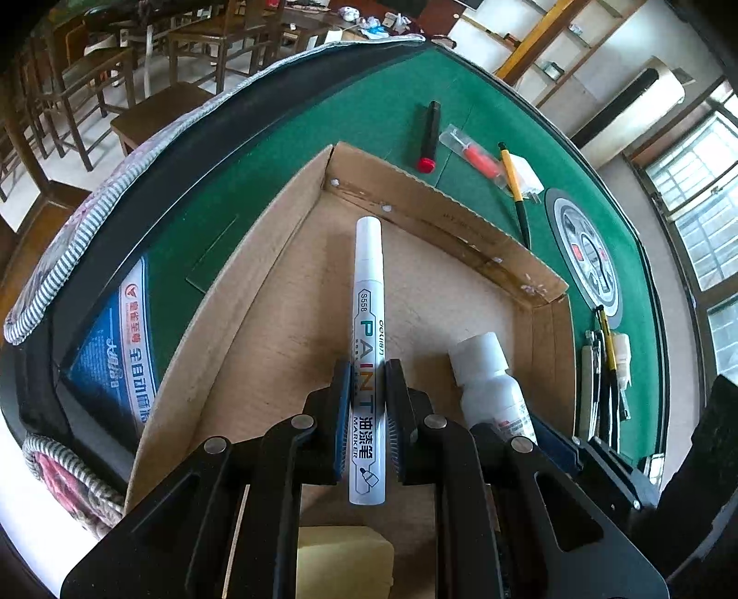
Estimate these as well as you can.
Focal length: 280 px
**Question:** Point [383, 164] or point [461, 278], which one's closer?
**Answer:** Point [383, 164].

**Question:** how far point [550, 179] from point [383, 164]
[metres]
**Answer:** 0.366 m.

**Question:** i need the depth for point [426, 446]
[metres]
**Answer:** 0.073 m.

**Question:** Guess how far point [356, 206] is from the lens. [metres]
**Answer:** 0.175 m.

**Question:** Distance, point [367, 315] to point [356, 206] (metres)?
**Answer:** 0.082 m.

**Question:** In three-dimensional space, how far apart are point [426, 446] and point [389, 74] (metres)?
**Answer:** 0.409 m.

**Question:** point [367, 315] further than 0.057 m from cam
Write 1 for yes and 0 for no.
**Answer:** 1

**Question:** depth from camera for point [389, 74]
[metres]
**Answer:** 0.290 m.

